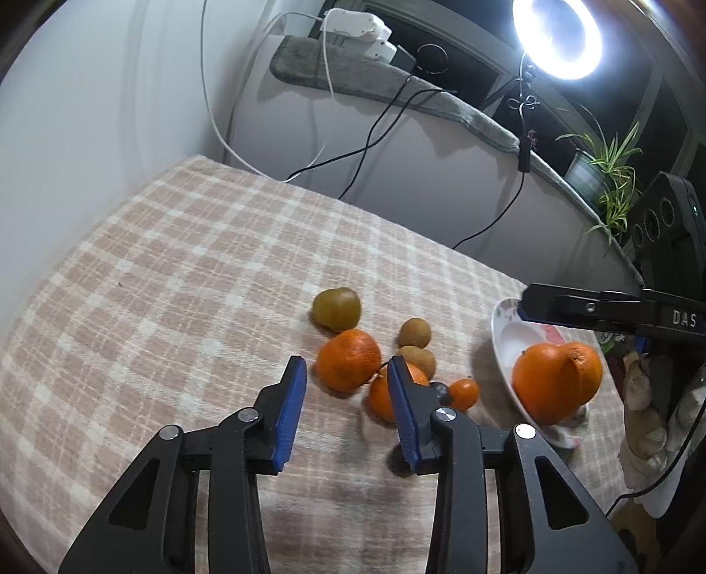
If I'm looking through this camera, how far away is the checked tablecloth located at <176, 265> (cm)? 17.5
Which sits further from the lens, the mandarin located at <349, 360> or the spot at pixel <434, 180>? spot at pixel <434, 180>
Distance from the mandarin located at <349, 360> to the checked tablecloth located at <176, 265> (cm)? 14.5
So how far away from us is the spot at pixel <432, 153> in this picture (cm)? 40.4
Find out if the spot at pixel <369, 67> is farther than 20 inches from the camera No
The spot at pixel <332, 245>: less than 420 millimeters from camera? Yes
